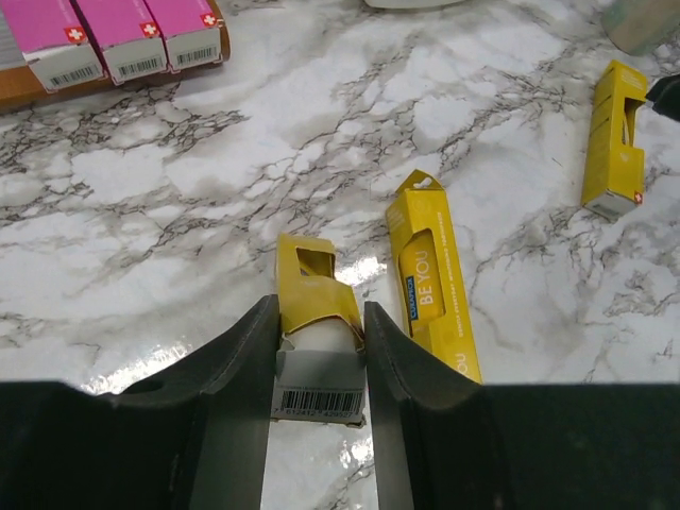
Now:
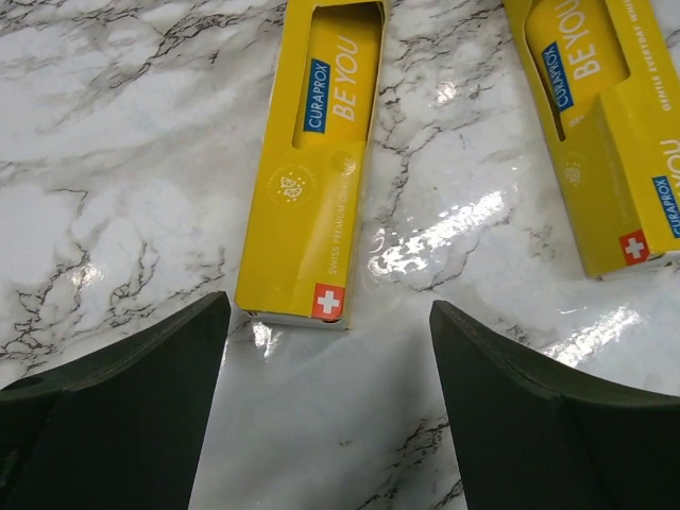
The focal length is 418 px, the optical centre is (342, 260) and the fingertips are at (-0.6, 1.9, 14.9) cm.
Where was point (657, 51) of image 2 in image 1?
[460, 300]
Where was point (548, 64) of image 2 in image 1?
[408, 287]
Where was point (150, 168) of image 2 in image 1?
[147, 331]
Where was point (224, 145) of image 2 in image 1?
[202, 318]
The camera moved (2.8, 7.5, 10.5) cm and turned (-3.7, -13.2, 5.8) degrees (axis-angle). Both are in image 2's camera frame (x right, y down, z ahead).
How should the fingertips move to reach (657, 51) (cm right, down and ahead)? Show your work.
Match in image 1: (460, 300)
Lens distortion: small
Corrected for the turn = (460, 300) rotated by (3.7, 13.2, -5.8) degrees = (575, 257)
Shift in y = 257 - 51 = 206 px
Pixels from centre = 257 - 260 = -3 px
Depth = (focal length · move down - pixels from centre · move ahead) / shift = (418 · 7.5 - (-3) · 10.5) / 206 = (3135 - (-31.5)) / 206 = 3166.5 / 206 = 15.4 cm
Right of the camera = (x - centre x) · depth / focal length = (657 - 342) · 15.4 / 418 = 11.6 cm
Down from the camera = (y - centre y) · depth / focal length = (51 - 260) · 15.4 / 418 = -7.7 cm
From the fingertips = (right, down, depth) - fingertips = (11.6, -7.7, 15.4) - (-0.6, 1.9, 14.9) = (12.2, -9.6, 0.5) cm
Between the fingers? no
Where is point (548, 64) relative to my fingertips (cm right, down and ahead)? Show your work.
Match in image 1: (408, 287)
Lens distortion: small
Corrected for the turn = (408, 287) rotated by (3.7, 13.2, -5.8) degrees = (513, 248)
Shift in y = 248 - 64 = 184 px
Pixels from centre = 248 - 260 = -12 px
Depth = (focal length · move down - pixels from centre · move ahead) / shift = (418 · 7.5 - (-12) · 10.5) / 184 = (3135 - (-126)) / 184 = 3261 / 184 = 17.7 cm
Right of the camera ≈ 8.8 cm
Down from the camera ≈ -8.5 cm
From the fingertips = (right, down, depth) - fingertips = (8.8, -8.5, 17.7) - (-0.6, 1.9, 14.9) = (9.4, -10.4, 2.8) cm
Between the fingers? no
